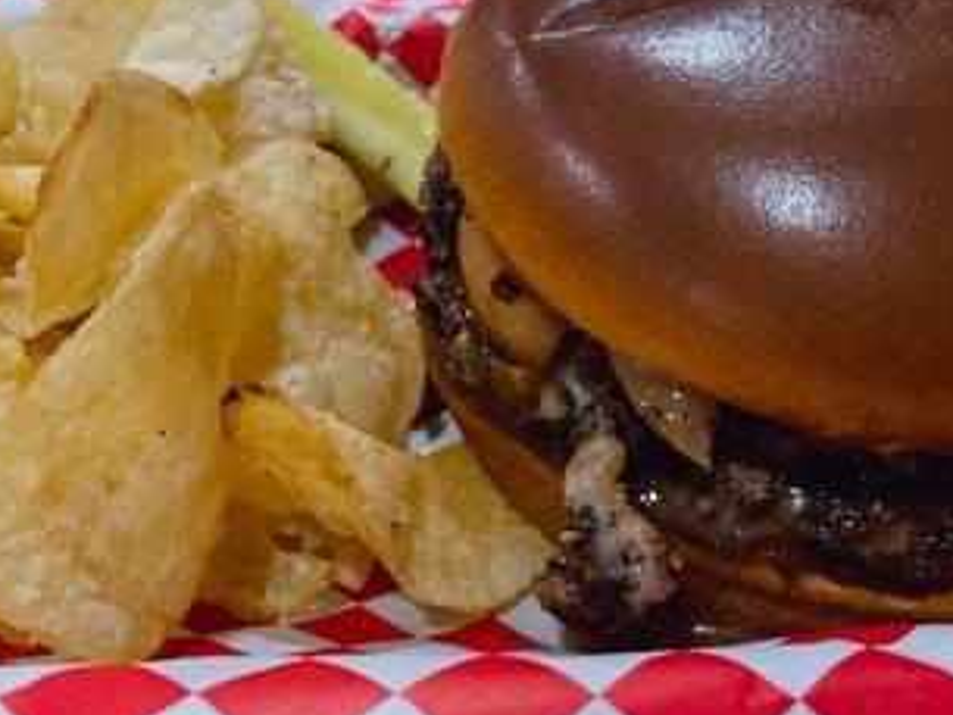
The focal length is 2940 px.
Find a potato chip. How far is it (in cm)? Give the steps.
Location: (120, 448)
Edge pixels: (39, 635), (226, 198)
Size in the image = sqrt((226 - 39)^2 + (635 - 198)^2) = 475 px
Physical size: about 6.1 cm
Distance from the camera = focal length * physical size / size in the image = 2940 * 6.1 / 475 = 37.8 cm
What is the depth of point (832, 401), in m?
0.362
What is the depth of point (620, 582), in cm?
37.6
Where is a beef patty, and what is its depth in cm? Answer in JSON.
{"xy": [810, 479], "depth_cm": 37.4}
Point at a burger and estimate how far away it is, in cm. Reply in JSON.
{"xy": [854, 235], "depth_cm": 35.8}
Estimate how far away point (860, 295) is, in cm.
35.9
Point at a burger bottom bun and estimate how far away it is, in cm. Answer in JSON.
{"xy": [707, 572], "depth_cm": 37.9}
